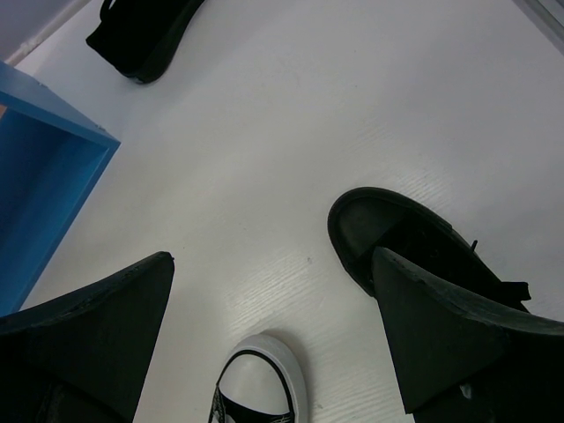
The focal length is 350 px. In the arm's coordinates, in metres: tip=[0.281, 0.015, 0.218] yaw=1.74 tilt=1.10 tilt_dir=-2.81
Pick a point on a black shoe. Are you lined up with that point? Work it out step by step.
Black shoe: pixel (137, 35)
Going straight down, the gripper lands at: (342, 272)
Error right in the picture ≈ -0.202 m
Error up in the picture ≈ 0.261 m
Picture right, in the arm's axes = (cos(yaw), sin(yaw)) = (cos(1.74), sin(1.74)) = (-0.168, 0.986)
Picture up, in the arm's axes = (-sin(yaw), cos(yaw)) = (-0.986, -0.168)
Move = error right · picture right + error up · picture up = -0.202 · (-0.168, 0.986) + 0.261 · (-0.986, -0.168) = (-0.223, -0.243) m
Target = tip + move = (0.281, 0.015) + (-0.223, -0.243) = (0.058, -0.228) m
Length of the move = √((-0.223)² + (-0.243)²) = 0.330 m
Lined up (within 0.02 m)? 0.330 ≥ 0.02, so no
